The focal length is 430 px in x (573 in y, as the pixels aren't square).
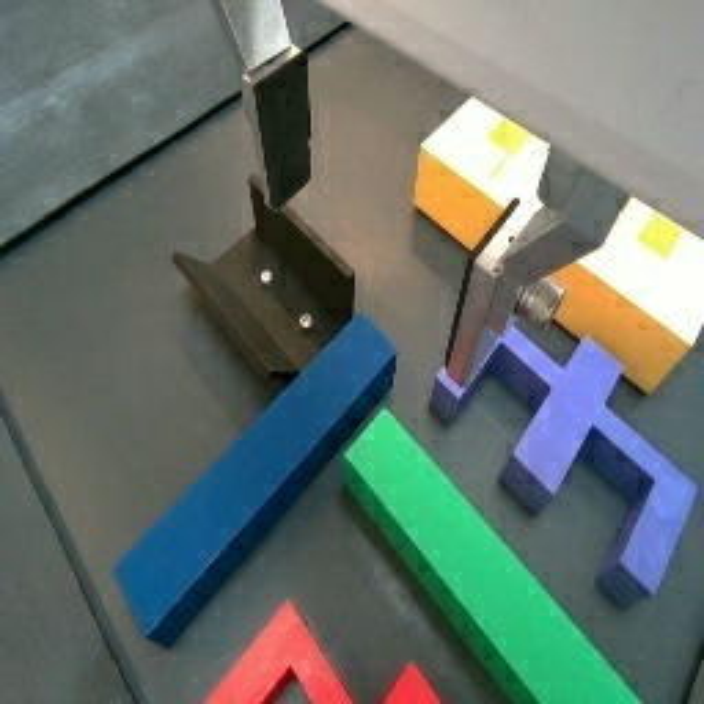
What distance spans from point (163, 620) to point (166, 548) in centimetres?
2.8

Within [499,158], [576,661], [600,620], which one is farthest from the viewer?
[499,158]

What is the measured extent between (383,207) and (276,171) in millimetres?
263

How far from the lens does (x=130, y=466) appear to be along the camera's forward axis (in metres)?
0.30

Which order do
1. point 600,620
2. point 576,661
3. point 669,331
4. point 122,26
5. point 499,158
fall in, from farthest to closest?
point 122,26, point 499,158, point 669,331, point 600,620, point 576,661

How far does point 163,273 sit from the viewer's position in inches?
14.93

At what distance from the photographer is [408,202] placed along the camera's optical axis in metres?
0.42

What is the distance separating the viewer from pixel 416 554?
0.25m

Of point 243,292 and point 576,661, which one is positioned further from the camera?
point 243,292

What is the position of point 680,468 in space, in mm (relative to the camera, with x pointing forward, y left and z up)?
(303, -240, -63)

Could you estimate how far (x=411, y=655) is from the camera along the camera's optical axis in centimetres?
25.3

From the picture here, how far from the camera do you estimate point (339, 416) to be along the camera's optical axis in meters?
0.28

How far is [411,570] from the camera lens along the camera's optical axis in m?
0.27

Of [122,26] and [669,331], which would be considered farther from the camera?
[122,26]

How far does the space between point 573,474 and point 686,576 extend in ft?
0.25

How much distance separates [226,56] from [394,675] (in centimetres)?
48.1

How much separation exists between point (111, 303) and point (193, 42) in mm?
242

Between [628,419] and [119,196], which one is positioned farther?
[119,196]

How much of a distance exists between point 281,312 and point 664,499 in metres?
0.28

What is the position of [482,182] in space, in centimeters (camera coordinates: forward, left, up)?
(35.1, -11.4, 10.4)

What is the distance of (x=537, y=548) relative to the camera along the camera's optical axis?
28.0 cm

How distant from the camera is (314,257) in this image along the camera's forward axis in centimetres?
33.7

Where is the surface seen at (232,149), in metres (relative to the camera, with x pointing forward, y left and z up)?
(0.453, 0.118, 0.160)
